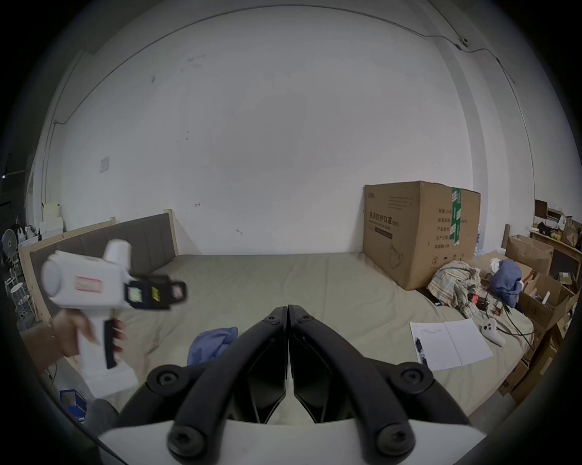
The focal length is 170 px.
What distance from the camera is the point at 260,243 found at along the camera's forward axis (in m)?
1.26

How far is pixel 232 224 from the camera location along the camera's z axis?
123.4 cm

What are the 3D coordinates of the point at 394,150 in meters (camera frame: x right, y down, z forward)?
(0.798, -0.637, 1.072)

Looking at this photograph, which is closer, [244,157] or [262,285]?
[262,285]

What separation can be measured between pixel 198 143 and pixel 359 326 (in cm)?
150.9

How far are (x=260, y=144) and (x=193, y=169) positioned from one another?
0.56 m

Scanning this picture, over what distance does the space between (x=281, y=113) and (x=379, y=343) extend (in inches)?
54.99

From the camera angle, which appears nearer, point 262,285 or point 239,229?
point 262,285

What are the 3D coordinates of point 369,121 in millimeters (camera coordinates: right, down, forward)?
(589, -843, 1035)

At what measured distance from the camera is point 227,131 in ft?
3.55

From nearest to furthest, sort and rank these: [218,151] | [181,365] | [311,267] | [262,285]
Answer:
[181,365] < [262,285] < [311,267] < [218,151]

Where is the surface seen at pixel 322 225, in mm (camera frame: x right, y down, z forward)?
(231, -53, 1229)

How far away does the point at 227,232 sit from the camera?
1247 millimetres

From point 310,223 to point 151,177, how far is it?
1438mm

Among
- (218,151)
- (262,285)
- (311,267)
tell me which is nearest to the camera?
(262,285)

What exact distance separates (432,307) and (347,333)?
399 mm

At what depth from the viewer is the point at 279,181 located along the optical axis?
1167 mm

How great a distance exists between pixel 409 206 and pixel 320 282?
0.56 metres

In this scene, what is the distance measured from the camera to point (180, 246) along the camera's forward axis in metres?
1.27

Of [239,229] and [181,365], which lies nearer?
[181,365]

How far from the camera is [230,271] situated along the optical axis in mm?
954

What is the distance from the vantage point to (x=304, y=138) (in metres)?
1.09

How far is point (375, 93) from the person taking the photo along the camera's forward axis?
3.163 feet
